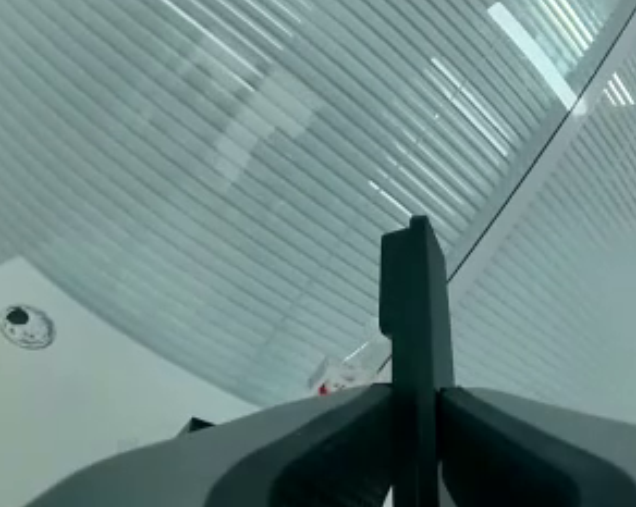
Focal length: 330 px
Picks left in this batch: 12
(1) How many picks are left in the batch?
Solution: There are 12 picks left.
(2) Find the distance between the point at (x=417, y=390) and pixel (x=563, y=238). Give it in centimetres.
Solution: Around 53.2 cm.
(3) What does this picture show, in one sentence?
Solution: A dark gripper in front of a ribbed, shiny translucent surface, with a clear, red-marked item partly visible behind it.
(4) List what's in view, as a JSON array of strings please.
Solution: ["dark gripper", "ribbed translucent surface", "pale surface with a curved edge", "round white fitting with a dark centre", "clear item with red markings", "bright light reflections"]
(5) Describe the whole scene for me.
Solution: A dark gripper rises from the bottom of the frame in front of a large, ribbed, greenish-grey translucent surface with bright reflections on it. A diagonal seam crosses the surface on the right, and a pale area with a round, dark-centred fitting is at the lower left. Something clear with red markings is partly hidden behind the gripper.
